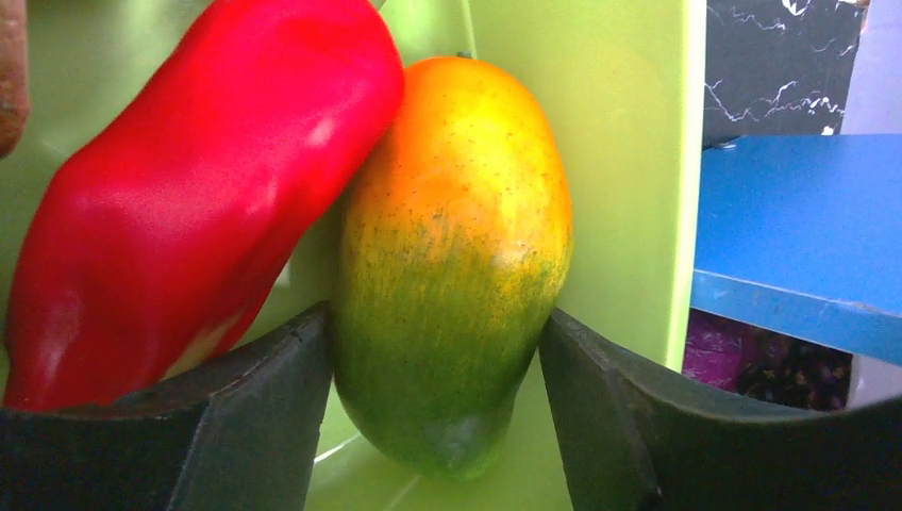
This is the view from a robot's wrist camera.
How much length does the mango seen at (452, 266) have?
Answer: A ruler laid along the mango seen at (452, 266) would read about 10.8 cm.
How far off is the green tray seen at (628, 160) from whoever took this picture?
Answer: In this image, the depth of the green tray seen at (628, 160) is roughly 11.8 cm.
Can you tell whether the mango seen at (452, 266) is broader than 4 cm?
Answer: Yes
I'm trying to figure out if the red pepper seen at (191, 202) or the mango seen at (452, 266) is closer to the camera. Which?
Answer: Looking at the red pepper seen at (191, 202) and the mango seen at (452, 266), what sits nearer the lens is the red pepper.
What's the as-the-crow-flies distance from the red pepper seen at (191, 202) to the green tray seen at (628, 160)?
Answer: Straight-line distance, the red pepper seen at (191, 202) to the green tray seen at (628, 160): 10.0 cm.
